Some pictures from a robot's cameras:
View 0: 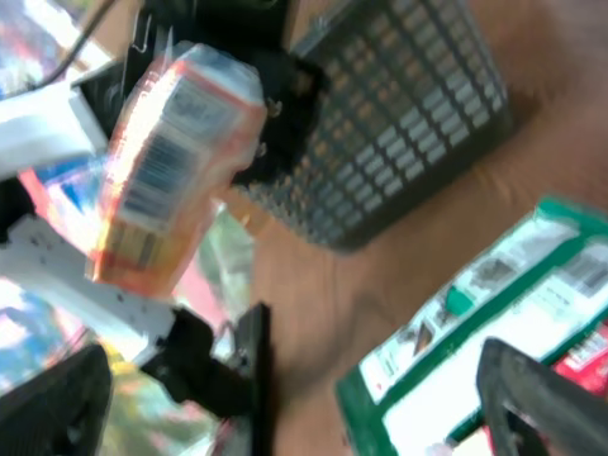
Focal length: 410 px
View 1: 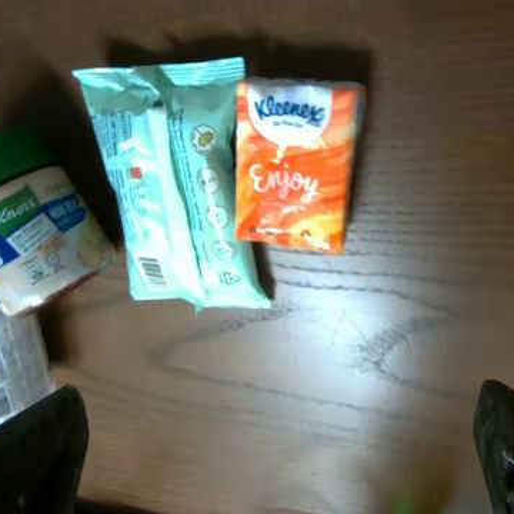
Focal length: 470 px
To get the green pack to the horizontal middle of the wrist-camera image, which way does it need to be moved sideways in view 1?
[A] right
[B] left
[A] right
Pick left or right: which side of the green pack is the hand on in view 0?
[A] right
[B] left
[B] left
